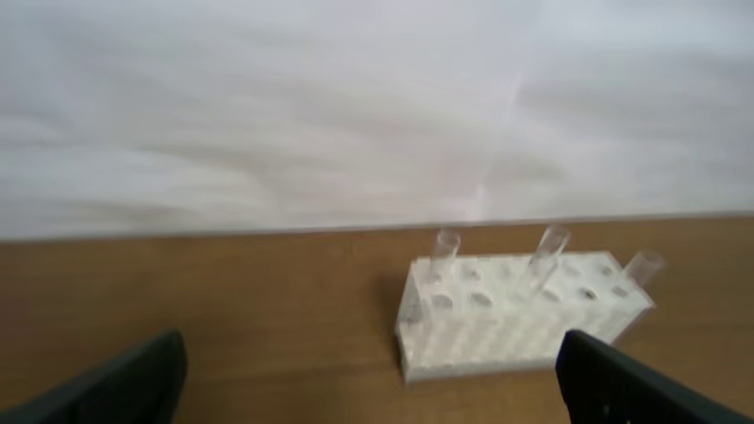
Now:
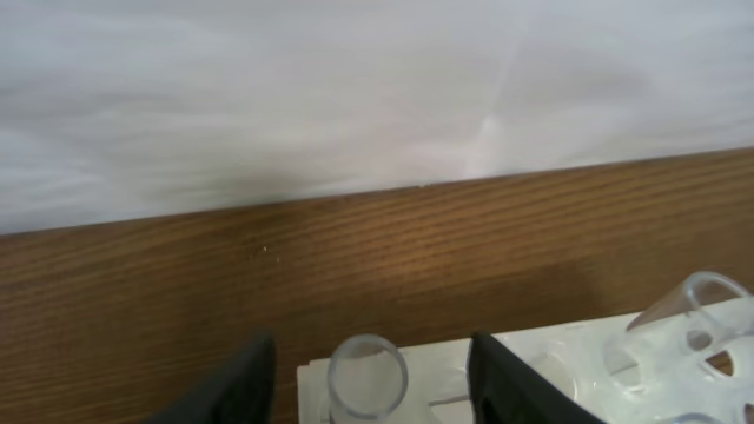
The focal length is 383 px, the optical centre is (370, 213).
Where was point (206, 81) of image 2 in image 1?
[347, 158]
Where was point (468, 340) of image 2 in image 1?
[476, 261]
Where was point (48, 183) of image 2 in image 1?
[245, 204]
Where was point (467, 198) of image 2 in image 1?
[468, 233]
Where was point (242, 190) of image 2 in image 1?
[341, 218]
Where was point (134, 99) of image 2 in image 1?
[310, 163]
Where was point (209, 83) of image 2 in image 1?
[347, 158]
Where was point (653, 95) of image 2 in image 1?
[570, 181]
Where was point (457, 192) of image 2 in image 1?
[463, 230]
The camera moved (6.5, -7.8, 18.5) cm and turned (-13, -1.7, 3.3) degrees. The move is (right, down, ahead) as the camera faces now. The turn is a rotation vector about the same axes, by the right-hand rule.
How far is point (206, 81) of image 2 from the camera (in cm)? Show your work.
Same point in image 1: (347, 158)
Lens distortion: small
Without the rotation = (347, 158) rotated by (13, 1.7, -3.3) degrees = (351, 66)
Shift in x = 351 - 206 = 145 px
Pixels from centre = 351 - 370 = -19 px
Depth = (focal length · move right - pixels from centre · move ahead) / shift = (383 · 6.5 - (-19) · 18.5) / 145 = (2489.5 - (-351.5)) / 145 = 2841 / 145 = 19.6 cm
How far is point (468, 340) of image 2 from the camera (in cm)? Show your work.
Same point in image 1: (476, 261)
Lens distortion: small
Without the rotation = (476, 261) rotated by (13, 1.7, -3.3) degrees = (488, 167)
Shift in y = 167 - 340 = -173 px
Pixels from centre = 167 - 213 = -46 px
Depth = (focal length · move down - pixels from centre · move ahead) / shift = (383 · (-7.8) - (-46) · 18.5) / (-173) = (-2987.4 - (-851)) / (-173) = -2136.4 / (-173) = 12.3 cm
